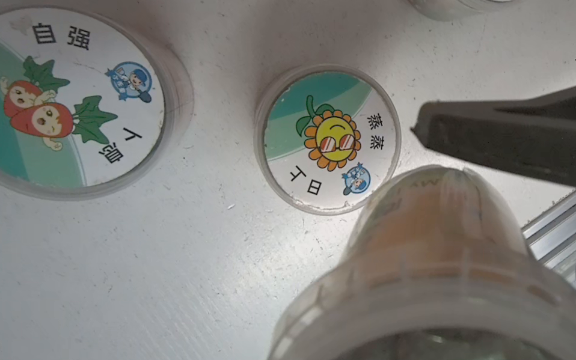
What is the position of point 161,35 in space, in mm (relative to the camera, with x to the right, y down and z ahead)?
(-76, -88, 297)

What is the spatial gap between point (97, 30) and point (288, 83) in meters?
0.09

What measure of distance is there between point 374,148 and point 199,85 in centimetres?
13.3

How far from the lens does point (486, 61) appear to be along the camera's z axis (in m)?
0.32

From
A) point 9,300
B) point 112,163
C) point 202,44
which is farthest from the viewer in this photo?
point 9,300

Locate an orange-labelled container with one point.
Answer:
(433, 293)

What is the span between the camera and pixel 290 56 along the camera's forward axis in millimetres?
307

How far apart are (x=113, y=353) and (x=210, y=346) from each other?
61 millimetres

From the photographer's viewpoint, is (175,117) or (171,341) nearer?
(175,117)

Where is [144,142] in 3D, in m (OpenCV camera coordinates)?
(-0.065, -0.018, 0.230)

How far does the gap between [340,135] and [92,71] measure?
4.67 inches

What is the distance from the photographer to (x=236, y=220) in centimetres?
33.4

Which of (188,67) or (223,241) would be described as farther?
(223,241)

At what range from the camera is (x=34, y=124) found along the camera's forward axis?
0.22 meters

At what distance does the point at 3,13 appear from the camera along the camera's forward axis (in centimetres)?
21.2

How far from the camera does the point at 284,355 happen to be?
0.264 feet

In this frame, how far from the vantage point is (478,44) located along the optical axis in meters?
0.32

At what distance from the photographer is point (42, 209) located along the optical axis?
0.32m
